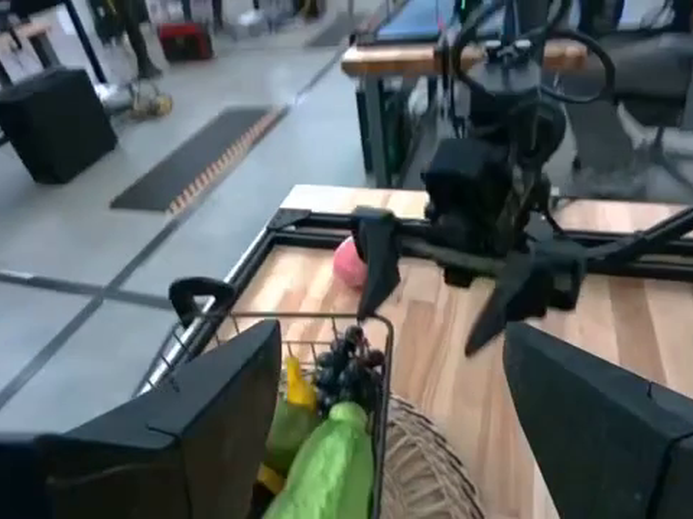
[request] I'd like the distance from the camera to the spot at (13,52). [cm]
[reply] Roughly 313.3 cm.
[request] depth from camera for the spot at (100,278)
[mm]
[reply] Roughly 2200 mm.
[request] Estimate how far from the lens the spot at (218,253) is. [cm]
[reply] Roughly 222.4 cm.
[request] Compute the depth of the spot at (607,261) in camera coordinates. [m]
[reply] Roughly 0.616 m.
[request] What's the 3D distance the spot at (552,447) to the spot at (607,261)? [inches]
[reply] Roughly 24.4 in.
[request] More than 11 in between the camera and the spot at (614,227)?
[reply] Yep.
